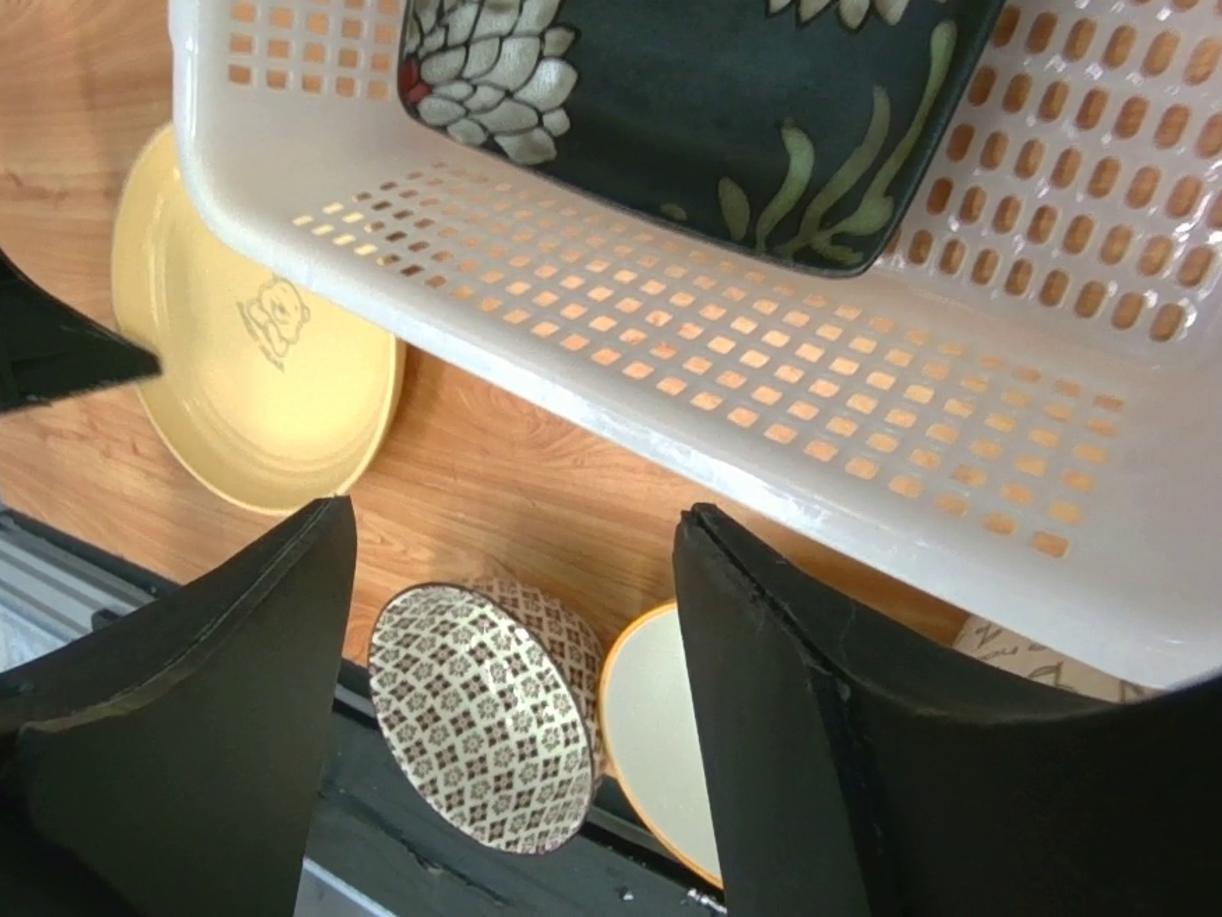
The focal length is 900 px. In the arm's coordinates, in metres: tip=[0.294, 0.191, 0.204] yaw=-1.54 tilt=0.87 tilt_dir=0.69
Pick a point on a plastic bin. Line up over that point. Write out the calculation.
Plastic bin: pixel (1072, 416)
Spot straight below the gripper: (850, 353)
Offset right in the image ≈ 0.066 m
Offset up in the image ≈ -0.008 m
Image right, in the arm's axes = (cos(yaw), sin(yaw)) = (cos(-1.54), sin(-1.54)) = (0.031, -1.000)
Image up, in the arm's axes = (-sin(yaw), cos(yaw)) = (1.000, 0.031)
Move = offset right * image right + offset up * image up = 0.066 * (0.031, -1.000) + (-0.008) * (1.000, 0.031) = (-0.006, -0.066) m
Target = tip + move = (0.294, 0.191) + (-0.006, -0.066) = (0.288, 0.125) m
Length of the move = sqrt((-0.006)^2 + (-0.066)^2) = 0.066 m
Lined up before moving (within 0.02 m)? 0.066 >= 0.02, so no
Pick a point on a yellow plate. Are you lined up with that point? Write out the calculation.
Yellow plate: pixel (272, 398)
Spot straight below the gripper: (850, 353)
Offset right in the image ≈ -0.304 m
Offset up in the image ≈ -0.053 m
Image right, in the arm's axes = (cos(yaw), sin(yaw)) = (cos(-1.54), sin(-1.54)) = (0.031, -1.000)
Image up, in the arm's axes = (-sin(yaw), cos(yaw)) = (1.000, 0.031)
Move = offset right * image right + offset up * image up = -0.304 * (0.031, -1.000) + (-0.053) * (1.000, 0.031) = (-0.062, 0.302) m
Target = tip + move = (0.294, 0.191) + (-0.062, 0.302) = (0.232, 0.493) m
Length of the move = sqrt((-0.062)^2 + 0.302^2) = 0.308 m
Lined up (within 0.02 m)? 0.308 >= 0.02, so no
